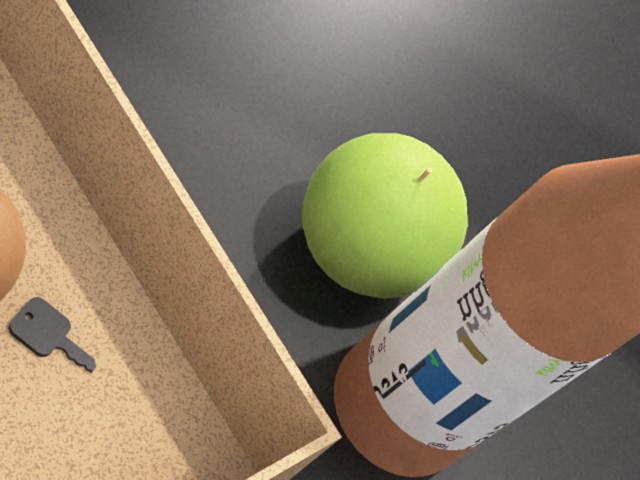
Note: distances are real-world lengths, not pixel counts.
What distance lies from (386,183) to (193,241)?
10.6cm

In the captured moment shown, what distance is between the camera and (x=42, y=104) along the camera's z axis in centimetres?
79.7

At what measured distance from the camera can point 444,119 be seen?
922 mm

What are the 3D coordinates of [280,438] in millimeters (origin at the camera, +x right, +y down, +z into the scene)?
(-18, 90, 742)

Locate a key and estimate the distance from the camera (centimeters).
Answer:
(47, 332), 75.2 centimeters

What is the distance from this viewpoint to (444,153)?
2.989 ft

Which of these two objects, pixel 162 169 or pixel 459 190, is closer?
pixel 162 169

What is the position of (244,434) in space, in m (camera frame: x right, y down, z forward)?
(-0.035, 0.091, 0.765)

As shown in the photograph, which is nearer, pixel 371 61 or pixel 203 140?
pixel 203 140

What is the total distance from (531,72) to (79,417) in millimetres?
371

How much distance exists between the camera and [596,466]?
0.858m

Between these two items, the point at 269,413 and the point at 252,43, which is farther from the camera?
the point at 252,43

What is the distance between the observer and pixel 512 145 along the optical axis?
0.935m

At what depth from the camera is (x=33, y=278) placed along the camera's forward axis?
30.15 inches

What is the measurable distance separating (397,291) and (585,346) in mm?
153

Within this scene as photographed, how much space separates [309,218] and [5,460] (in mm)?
193

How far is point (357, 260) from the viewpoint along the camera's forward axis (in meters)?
0.792

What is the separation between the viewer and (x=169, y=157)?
2.730ft
